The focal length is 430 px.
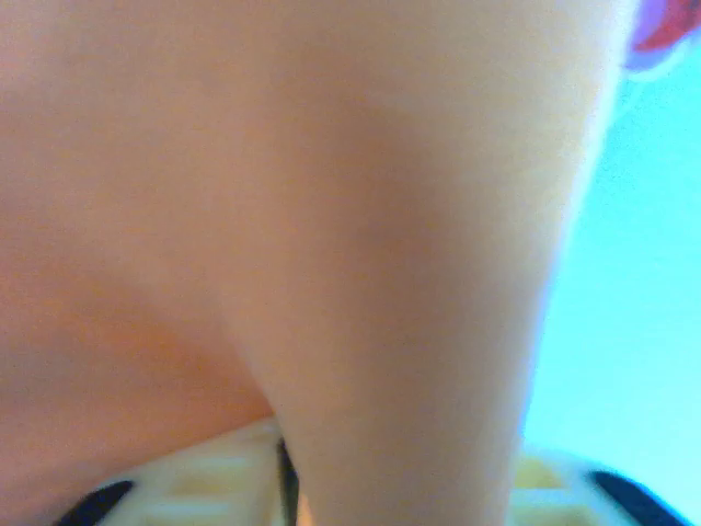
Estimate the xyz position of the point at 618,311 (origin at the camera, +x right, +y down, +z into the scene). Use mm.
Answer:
(120, 22, 191)

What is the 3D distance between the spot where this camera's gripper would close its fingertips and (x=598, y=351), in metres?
0.16

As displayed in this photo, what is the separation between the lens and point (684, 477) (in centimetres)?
20.2

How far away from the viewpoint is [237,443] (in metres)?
0.07

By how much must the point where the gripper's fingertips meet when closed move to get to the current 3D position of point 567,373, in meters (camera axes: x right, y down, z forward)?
(0.106, 0.019, 0.120)

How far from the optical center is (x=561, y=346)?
0.21 m

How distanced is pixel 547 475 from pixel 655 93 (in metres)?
0.15

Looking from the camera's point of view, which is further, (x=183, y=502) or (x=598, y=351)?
(x=598, y=351)

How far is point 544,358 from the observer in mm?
216

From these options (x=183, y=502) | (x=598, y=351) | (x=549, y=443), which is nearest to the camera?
(x=183, y=502)

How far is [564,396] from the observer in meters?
0.22

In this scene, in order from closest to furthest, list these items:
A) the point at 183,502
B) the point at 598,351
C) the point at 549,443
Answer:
the point at 183,502 → the point at 598,351 → the point at 549,443

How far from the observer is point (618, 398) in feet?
0.68

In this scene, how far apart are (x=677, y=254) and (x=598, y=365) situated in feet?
0.21

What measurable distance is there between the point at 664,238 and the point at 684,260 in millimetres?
11

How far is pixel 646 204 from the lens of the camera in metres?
0.17

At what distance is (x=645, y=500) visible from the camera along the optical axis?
58mm

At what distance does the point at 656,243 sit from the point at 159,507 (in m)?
0.19

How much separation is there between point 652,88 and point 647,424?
6.03 inches

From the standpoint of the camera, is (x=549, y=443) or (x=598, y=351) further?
(x=549, y=443)

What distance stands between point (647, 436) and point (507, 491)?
194mm

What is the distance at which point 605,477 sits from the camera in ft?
0.20

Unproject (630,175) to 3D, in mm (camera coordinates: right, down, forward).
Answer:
(111, -35, 169)

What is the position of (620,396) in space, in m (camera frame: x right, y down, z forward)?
(0.129, 0.064, 0.205)

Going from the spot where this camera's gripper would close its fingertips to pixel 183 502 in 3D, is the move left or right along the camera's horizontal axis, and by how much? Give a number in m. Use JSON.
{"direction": "left", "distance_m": 0.026}
